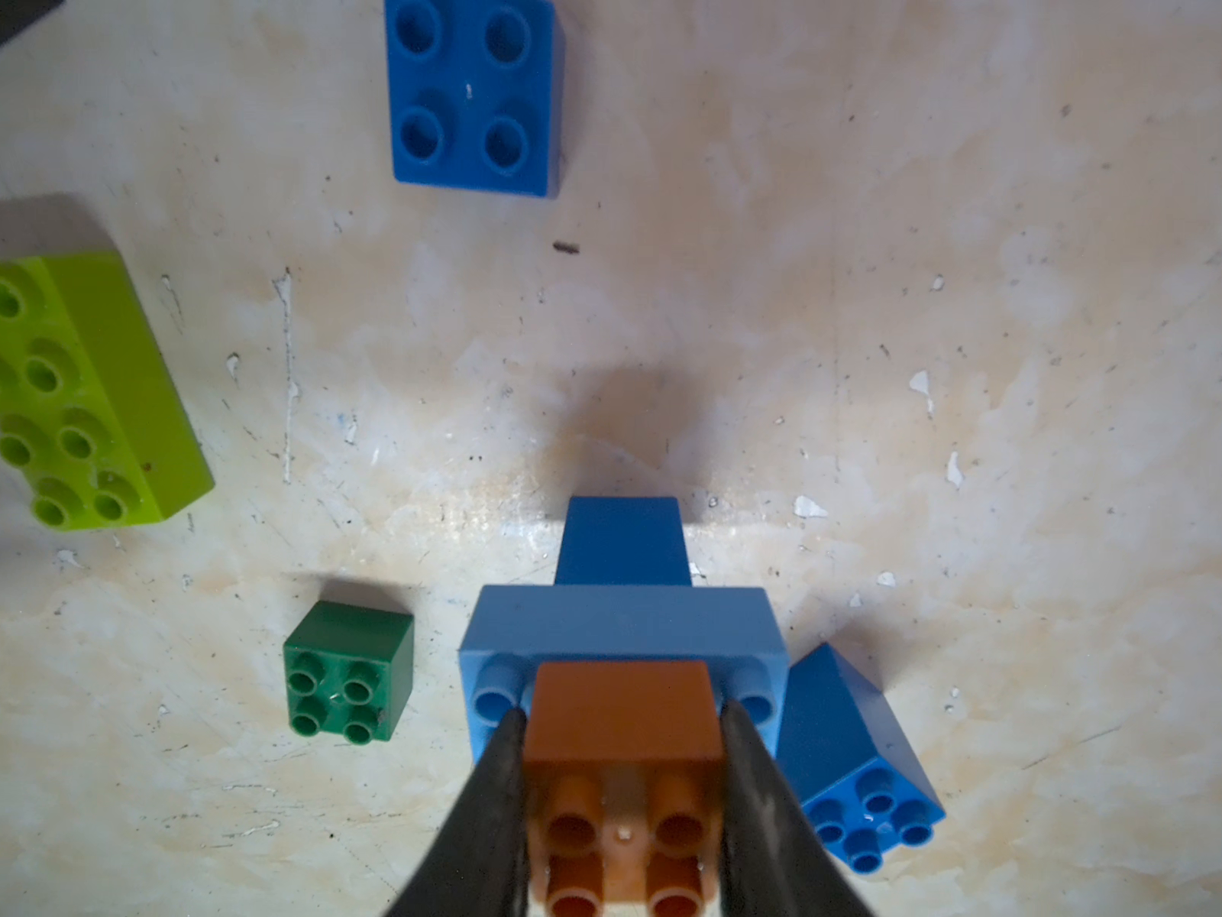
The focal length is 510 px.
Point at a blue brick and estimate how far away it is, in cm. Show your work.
Pixel: (474, 55)
Edge pixels: (389, 98), (560, 98)
Size in pixels = 560 - 389 = 171 px
Real size ≈ 3.3 cm
Depth = focal length × real size / size in pixels = 510 × 3.3 / 171 = 9.8 cm
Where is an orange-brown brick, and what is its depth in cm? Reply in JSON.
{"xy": [622, 746], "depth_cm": 7.8}
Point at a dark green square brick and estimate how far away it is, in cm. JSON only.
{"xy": [347, 651], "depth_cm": 15.2}
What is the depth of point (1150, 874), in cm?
20.5
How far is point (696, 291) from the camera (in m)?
0.130
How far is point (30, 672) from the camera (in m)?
0.183
